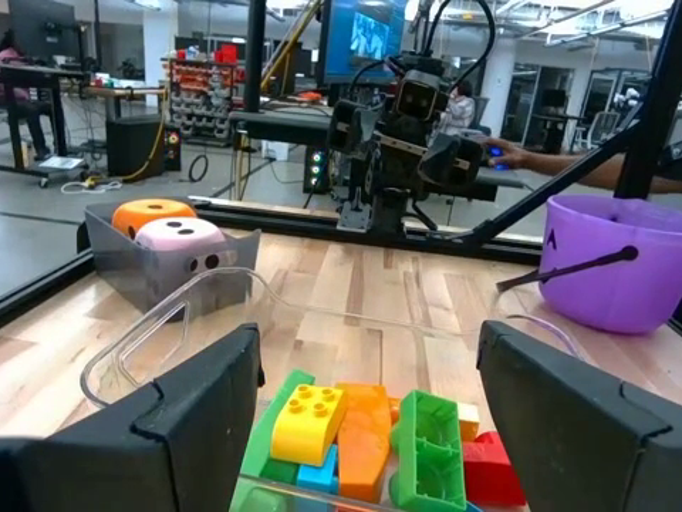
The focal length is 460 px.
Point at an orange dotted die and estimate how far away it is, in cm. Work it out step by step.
Pixel: (138, 212)
Opposite edges: (114, 225), (181, 202)
Size in the image = sqrt((181 - 114)^2 + (225 - 202)^2) = 71 px
Real size: about 8.2 cm
Depth = focal length * real size / size in the image = 460 * 8.2 / 71 = 53.1 cm
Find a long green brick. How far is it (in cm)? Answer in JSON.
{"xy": [259, 467], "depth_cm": 26.2}
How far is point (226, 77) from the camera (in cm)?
444.5
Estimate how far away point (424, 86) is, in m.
0.55
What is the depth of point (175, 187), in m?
4.03
